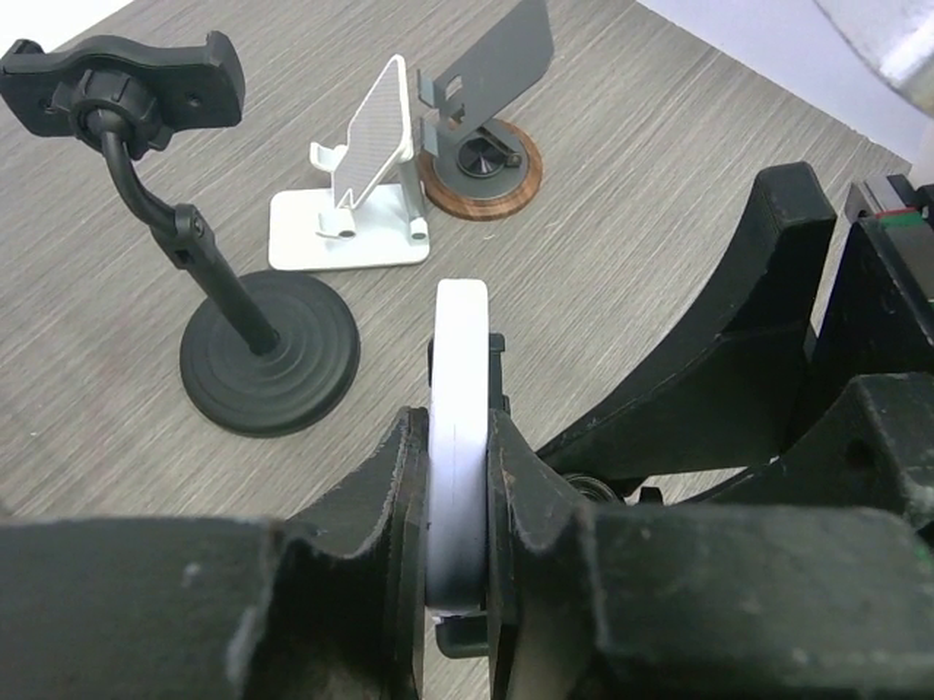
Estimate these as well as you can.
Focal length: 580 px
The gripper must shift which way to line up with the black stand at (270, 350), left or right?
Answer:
Left.
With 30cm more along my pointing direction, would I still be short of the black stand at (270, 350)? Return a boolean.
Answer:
False
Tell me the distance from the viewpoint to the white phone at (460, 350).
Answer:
12.6cm.
